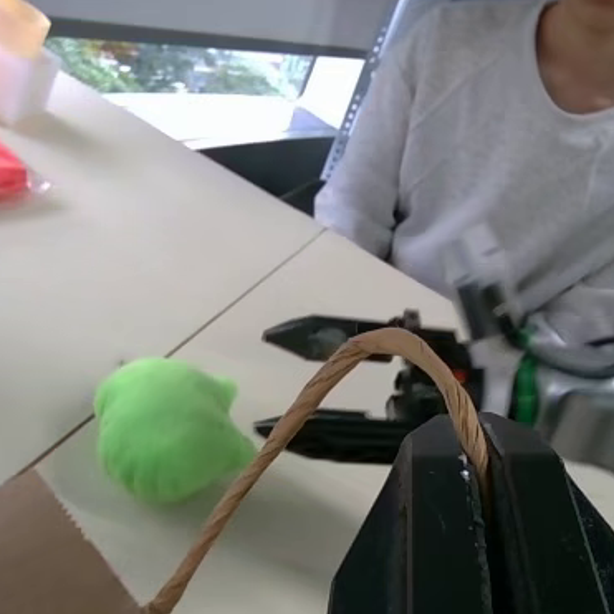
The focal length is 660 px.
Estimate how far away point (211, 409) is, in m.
0.356
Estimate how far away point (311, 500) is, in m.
0.406
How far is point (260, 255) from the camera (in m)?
0.609
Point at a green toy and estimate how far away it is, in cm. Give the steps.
Pixel: (169, 437)
Opposite edges: (98, 449), (229, 409)
Apparent size = √((229 - 98)² + (449 - 409)²) = 137 px
True size ≈ 7.2 cm
Depth = focal length × true size / apparent size = 660 × 7.2 / 137 = 34.7 cm
